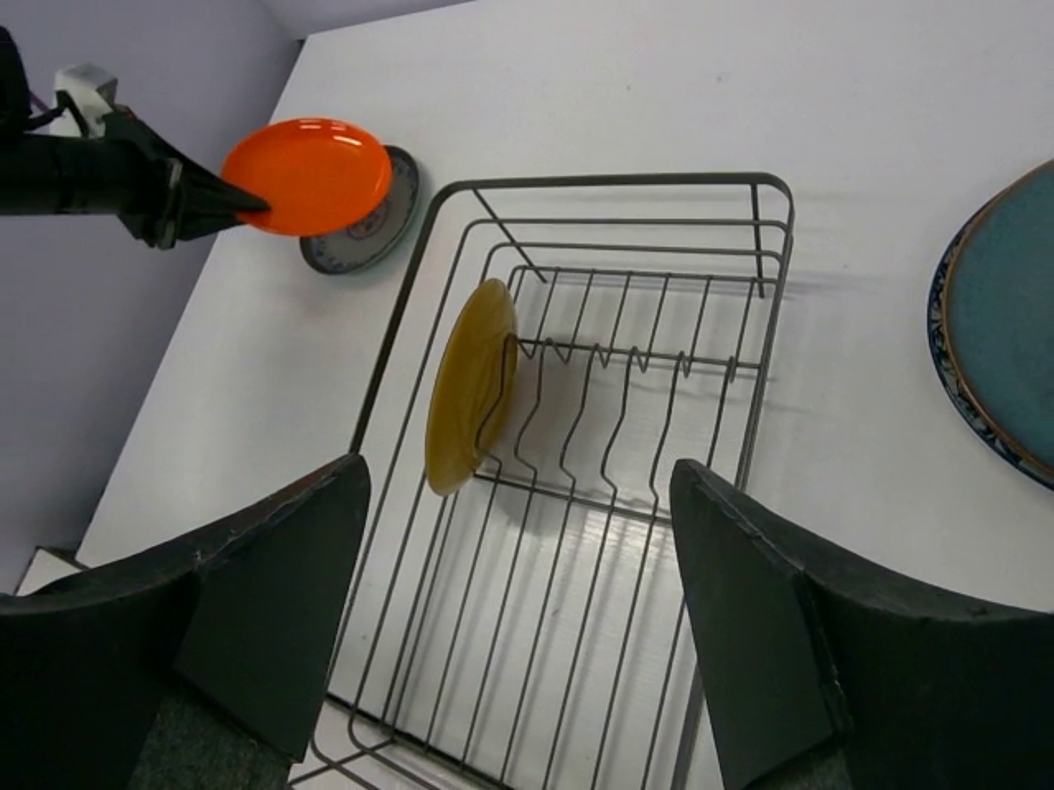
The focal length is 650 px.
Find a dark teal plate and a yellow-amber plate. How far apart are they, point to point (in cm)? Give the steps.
Dark teal plate: pixel (993, 283), depth ≈ 34.6 cm
Yellow-amber plate: pixel (478, 369), depth ≈ 41.3 cm
Gap across the image ≈ 28.8 cm
Depth gap = 41.3 - 34.6 = 6.7 cm
Distance = √(gap across the image² + depth gap²) = √(28.8² + 6.7²) = 29.6 cm
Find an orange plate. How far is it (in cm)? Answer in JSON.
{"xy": [320, 171], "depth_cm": 60.6}
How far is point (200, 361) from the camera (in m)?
0.699
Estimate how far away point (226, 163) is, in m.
0.594
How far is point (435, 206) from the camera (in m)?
0.459
